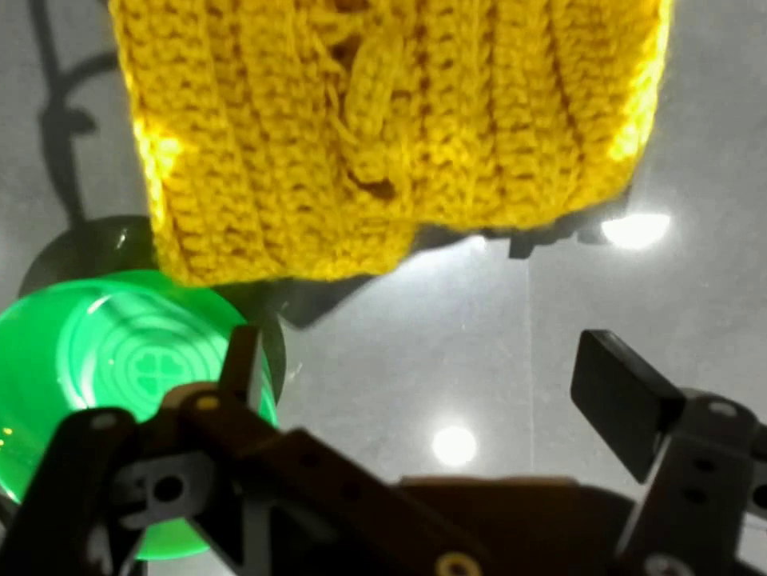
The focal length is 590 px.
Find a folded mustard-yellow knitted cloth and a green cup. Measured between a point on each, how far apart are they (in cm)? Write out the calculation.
Folded mustard-yellow knitted cloth: pixel (393, 136), depth ≈ 17.6 cm
Green cup: pixel (137, 351), depth ≈ 25.0 cm
Gap across the image ≈ 12.3 cm
Depth gap = 25.0 − 17.6 = 7.4 cm
Distance = √(gap across the image² + depth gap²) = √(12.3² + 7.4²) = 14.4 cm
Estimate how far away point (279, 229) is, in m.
0.19
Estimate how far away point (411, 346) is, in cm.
24.5
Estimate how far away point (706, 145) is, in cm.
20.7
